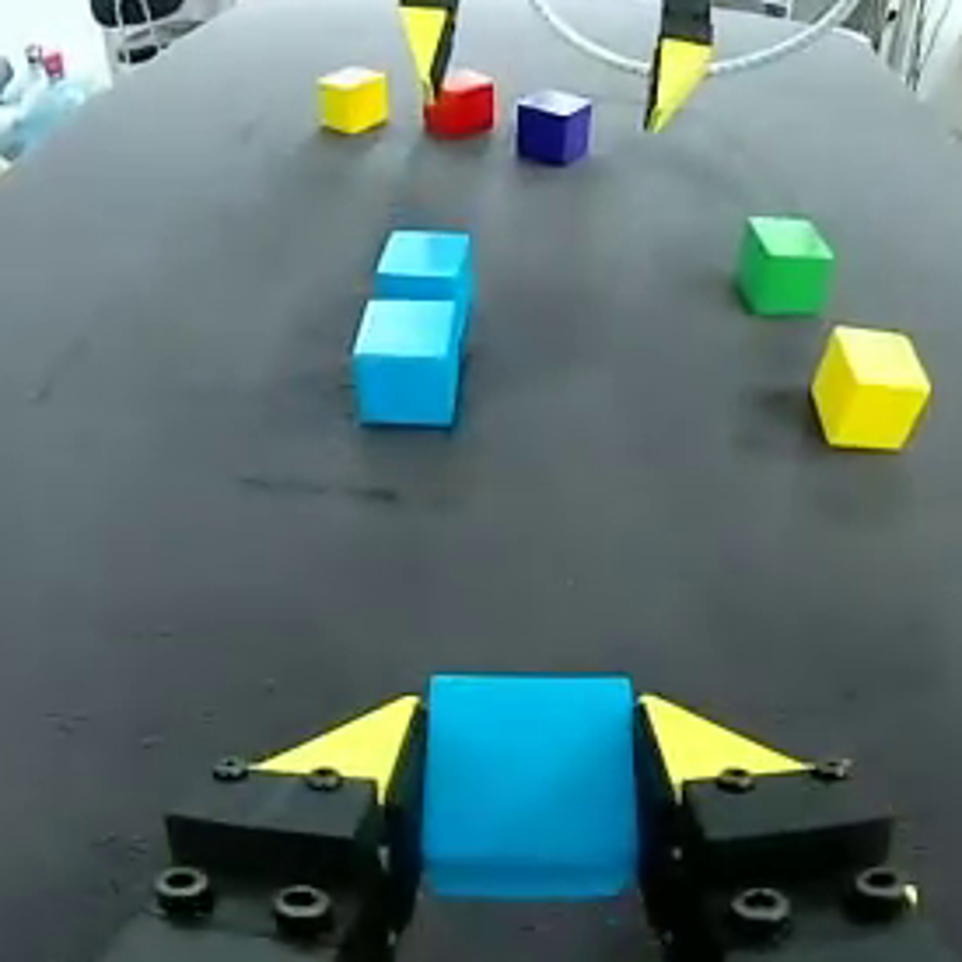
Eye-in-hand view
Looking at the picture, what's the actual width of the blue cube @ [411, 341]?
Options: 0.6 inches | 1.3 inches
1.3 inches
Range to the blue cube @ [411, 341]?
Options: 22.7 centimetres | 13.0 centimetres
22.7 centimetres
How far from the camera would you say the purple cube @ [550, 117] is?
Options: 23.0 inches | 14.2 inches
14.2 inches
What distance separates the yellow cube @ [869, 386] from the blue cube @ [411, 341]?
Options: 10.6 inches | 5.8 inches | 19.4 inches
5.8 inches
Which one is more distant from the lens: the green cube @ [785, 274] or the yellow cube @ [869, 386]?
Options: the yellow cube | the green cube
the green cube
